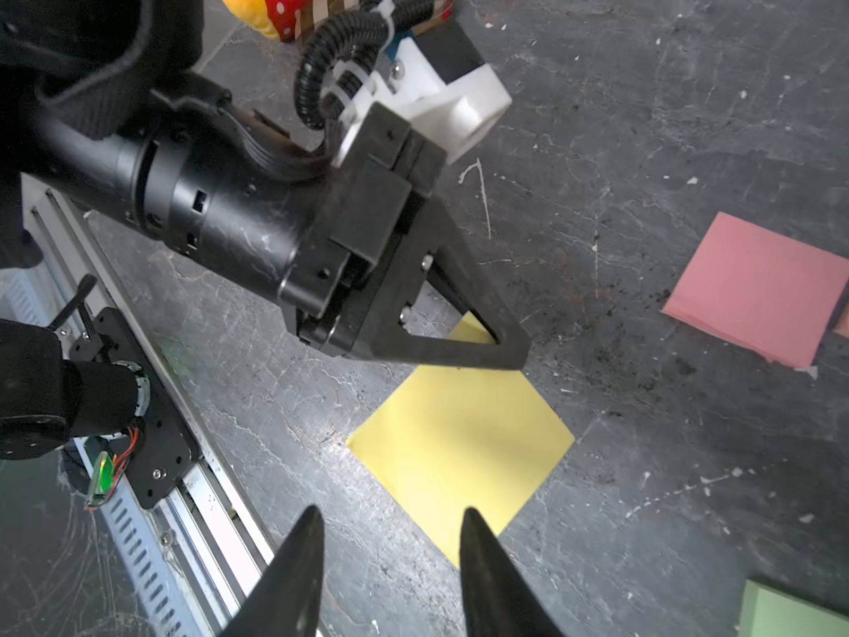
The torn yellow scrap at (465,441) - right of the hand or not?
Yep.
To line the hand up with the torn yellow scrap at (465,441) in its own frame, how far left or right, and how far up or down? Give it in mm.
right by 29; down by 24
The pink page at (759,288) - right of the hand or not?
Yep.
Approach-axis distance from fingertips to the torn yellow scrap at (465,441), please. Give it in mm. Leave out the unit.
53
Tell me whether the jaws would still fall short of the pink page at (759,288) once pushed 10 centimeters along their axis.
Yep.
